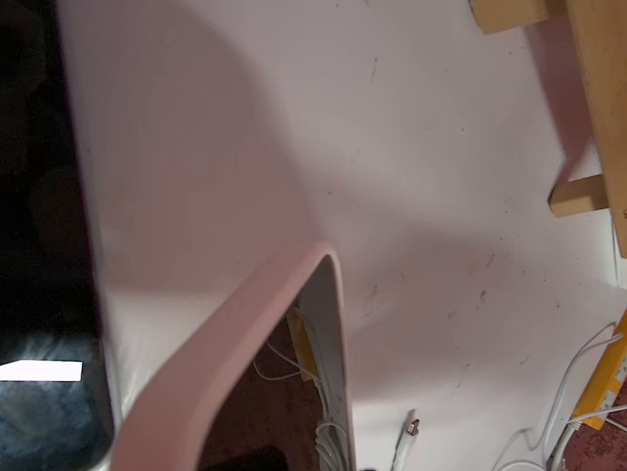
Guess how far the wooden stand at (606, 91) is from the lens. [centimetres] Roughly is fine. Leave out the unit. 16
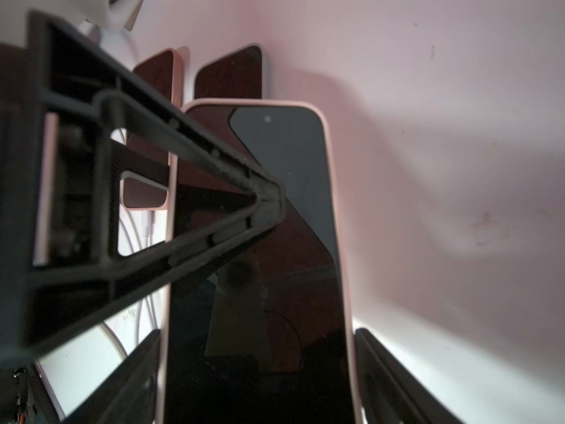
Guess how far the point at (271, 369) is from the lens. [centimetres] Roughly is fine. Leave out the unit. 9
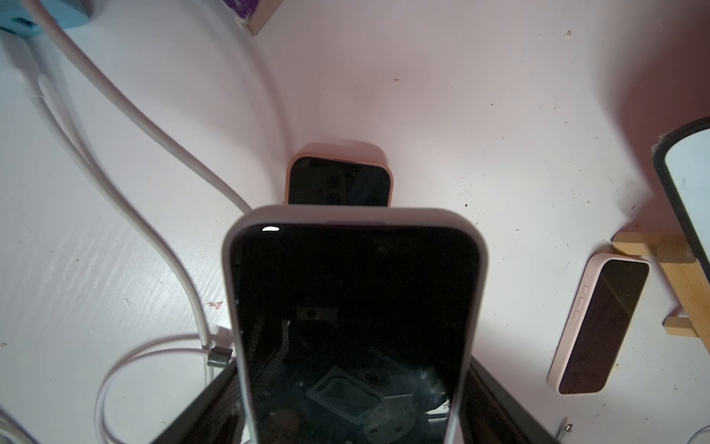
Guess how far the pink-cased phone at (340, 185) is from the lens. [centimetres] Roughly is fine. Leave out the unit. 17
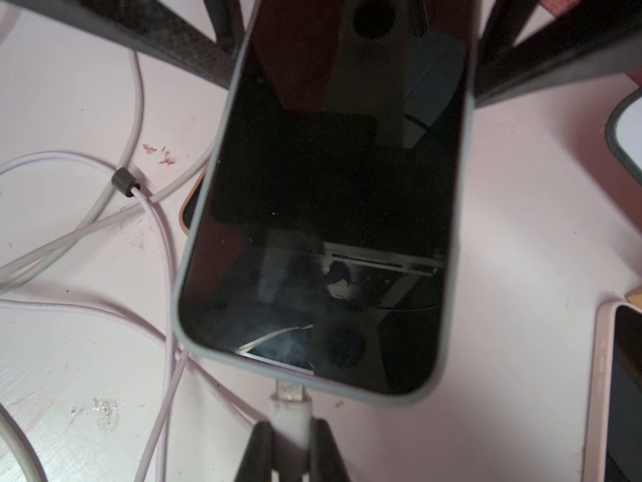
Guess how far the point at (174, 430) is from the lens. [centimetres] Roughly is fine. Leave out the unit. 18
